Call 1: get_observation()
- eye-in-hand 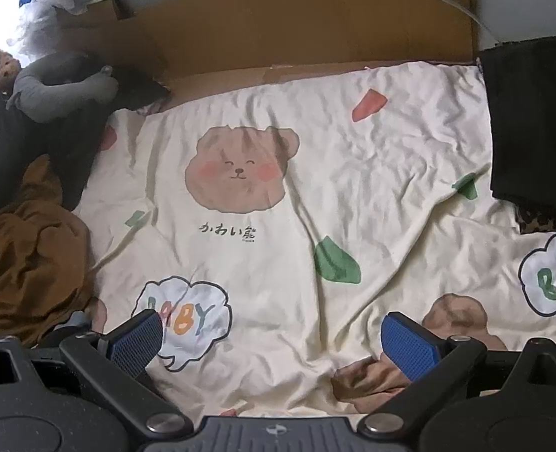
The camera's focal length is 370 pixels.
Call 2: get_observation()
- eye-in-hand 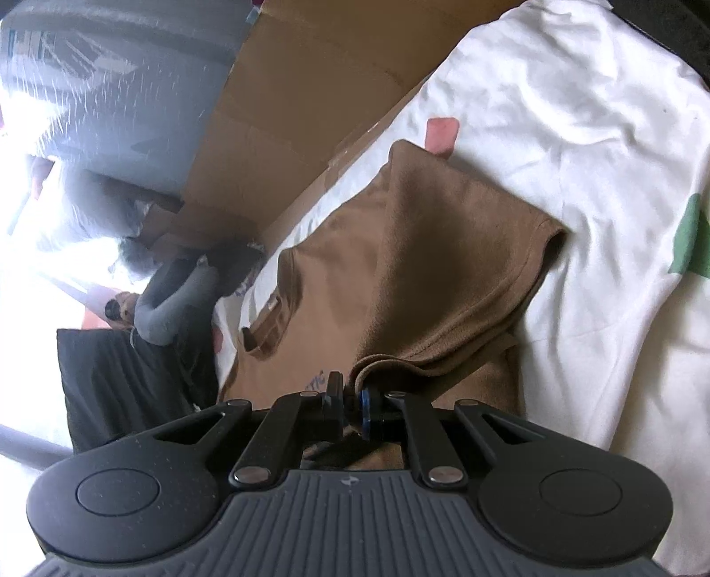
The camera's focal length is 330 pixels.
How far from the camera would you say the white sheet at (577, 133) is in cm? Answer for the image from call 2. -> 15.1 cm
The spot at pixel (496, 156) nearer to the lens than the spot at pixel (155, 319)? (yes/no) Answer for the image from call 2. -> Yes
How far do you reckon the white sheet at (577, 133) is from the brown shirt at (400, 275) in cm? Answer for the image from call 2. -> 15.0 cm
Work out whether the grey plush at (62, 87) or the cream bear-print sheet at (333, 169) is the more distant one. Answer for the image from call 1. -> The grey plush
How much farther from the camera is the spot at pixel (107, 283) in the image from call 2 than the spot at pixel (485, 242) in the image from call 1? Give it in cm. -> 37.0 cm
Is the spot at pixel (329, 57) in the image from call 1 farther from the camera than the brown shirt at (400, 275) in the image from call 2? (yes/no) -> Yes
